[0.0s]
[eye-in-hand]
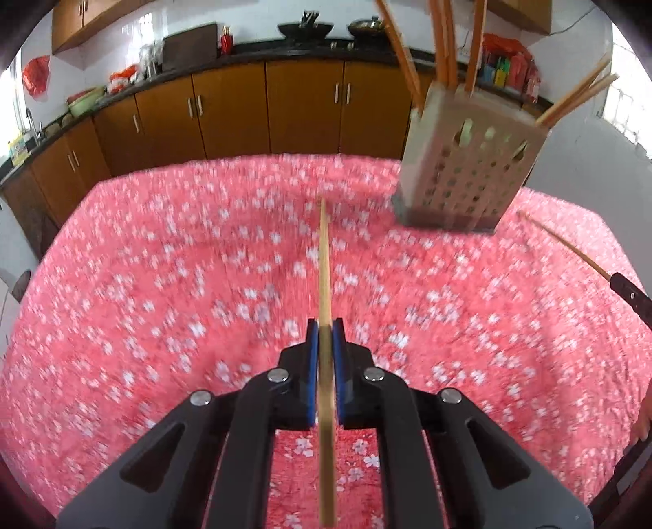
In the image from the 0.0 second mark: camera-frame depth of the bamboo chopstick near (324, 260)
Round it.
approx. 15 cm
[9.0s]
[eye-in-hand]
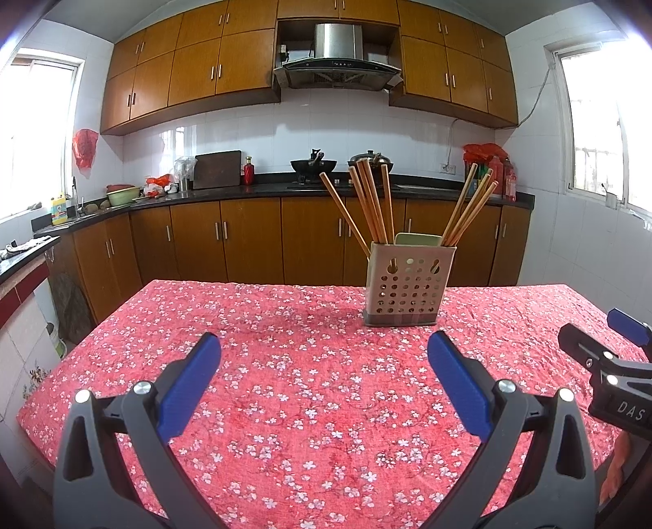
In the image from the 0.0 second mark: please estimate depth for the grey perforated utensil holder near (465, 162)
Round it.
approx. 18 cm
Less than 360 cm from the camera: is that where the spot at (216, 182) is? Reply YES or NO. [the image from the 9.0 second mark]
YES
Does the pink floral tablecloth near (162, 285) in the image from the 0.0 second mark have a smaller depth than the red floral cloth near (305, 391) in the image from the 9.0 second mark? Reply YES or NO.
YES
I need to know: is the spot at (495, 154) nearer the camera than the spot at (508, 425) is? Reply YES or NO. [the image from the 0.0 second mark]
NO
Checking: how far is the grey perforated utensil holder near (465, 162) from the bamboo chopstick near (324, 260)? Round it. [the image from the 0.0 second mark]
approx. 15 cm
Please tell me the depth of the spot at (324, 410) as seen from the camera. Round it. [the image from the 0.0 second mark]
approx. 10 cm
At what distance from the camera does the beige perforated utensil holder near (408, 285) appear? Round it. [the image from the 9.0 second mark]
approx. 37 cm
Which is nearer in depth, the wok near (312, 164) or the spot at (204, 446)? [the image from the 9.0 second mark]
the spot at (204, 446)
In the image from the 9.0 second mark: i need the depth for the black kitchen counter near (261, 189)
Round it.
approx. 153 cm
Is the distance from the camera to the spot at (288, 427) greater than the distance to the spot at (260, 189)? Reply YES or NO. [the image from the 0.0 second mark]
NO
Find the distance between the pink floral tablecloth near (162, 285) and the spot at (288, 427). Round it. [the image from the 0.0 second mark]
approx. 18 cm
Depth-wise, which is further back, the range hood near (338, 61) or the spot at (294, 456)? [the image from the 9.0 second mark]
the range hood near (338, 61)
